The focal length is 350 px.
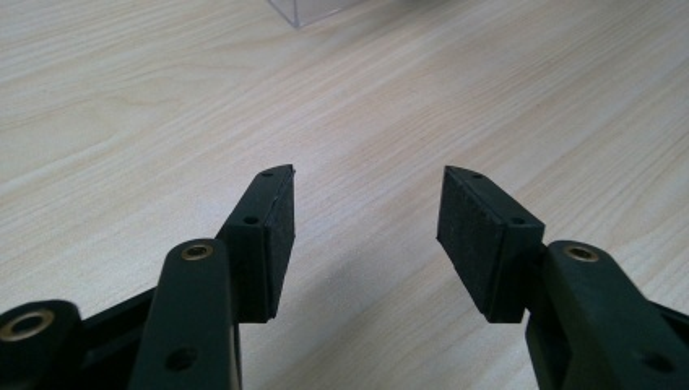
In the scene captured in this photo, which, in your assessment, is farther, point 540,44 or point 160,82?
point 540,44

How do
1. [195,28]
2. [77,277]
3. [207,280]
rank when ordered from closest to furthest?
[207,280], [77,277], [195,28]

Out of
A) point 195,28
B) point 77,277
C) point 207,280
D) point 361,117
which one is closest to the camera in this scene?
point 207,280

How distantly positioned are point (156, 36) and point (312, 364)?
18.4 centimetres

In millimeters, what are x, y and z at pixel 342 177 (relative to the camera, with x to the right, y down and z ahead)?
(-1, -8, 153)

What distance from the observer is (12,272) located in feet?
0.413

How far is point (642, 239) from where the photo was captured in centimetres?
14.6

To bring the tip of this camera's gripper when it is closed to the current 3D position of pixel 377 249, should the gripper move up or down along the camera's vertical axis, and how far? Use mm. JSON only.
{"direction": "down", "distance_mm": 19}

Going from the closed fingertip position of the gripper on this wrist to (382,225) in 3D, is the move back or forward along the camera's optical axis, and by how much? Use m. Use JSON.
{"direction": "forward", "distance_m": 0.032}

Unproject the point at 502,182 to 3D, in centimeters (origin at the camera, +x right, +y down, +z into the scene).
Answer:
(7.0, -0.6, 15.7)

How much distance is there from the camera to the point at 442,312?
128 mm

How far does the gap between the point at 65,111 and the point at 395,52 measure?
16.5 cm

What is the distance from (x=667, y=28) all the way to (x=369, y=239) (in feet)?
0.783

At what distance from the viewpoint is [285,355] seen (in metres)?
0.118

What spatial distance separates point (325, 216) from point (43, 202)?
0.113 m

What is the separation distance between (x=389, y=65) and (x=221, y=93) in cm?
8.8

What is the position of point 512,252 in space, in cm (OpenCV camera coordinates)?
(3.6, 1.2, 7.6)

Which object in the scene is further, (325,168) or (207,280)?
(325,168)

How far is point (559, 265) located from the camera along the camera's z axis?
2.66 inches

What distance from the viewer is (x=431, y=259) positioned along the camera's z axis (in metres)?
0.137

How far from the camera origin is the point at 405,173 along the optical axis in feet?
0.511

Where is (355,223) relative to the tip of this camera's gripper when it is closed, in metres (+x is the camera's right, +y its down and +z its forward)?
(-0.006, 0.009, 0.031)

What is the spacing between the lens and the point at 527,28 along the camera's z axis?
0.211 meters

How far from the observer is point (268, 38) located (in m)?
0.194

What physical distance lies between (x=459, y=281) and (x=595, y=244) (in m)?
0.062

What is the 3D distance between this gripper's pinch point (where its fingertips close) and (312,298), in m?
0.044
